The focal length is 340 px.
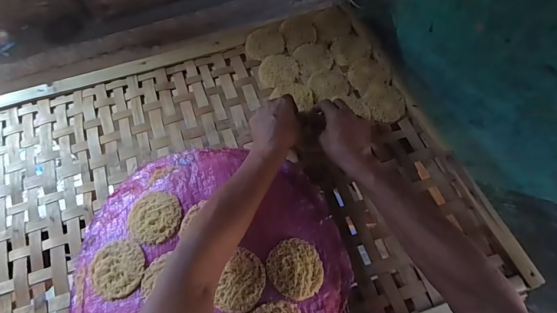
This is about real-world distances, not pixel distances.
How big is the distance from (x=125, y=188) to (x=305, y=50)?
421 mm

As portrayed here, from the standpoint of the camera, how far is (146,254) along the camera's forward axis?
476mm

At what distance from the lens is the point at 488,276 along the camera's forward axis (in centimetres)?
38.5

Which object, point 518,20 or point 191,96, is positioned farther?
point 191,96

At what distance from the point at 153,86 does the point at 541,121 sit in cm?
67.7

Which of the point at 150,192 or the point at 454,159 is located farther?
the point at 454,159

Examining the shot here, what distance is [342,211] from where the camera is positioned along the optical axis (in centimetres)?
55.3

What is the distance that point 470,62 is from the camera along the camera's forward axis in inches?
23.88

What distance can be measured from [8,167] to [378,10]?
0.757m

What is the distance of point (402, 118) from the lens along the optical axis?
0.625 metres

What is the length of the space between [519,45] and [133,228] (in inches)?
24.85

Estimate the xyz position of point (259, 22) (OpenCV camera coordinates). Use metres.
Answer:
(-0.056, -0.389, 0.994)

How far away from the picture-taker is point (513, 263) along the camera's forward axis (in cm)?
50.1

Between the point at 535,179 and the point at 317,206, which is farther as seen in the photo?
the point at 535,179

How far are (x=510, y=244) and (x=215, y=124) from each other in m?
0.507

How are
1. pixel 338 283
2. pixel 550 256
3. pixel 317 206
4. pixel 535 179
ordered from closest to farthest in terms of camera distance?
pixel 338 283 < pixel 317 206 < pixel 535 179 < pixel 550 256

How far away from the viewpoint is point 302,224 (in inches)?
20.01

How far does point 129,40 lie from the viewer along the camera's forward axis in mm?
916

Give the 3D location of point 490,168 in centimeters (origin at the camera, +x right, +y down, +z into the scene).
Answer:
(42.5, 2.3, 69.5)

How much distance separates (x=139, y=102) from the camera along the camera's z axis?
2.147ft

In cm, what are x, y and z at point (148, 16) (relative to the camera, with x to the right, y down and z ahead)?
(-34.7, -37.4, 91.5)

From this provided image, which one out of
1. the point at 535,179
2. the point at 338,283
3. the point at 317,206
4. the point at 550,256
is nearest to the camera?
the point at 338,283

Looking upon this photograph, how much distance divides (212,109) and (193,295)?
1.261 ft
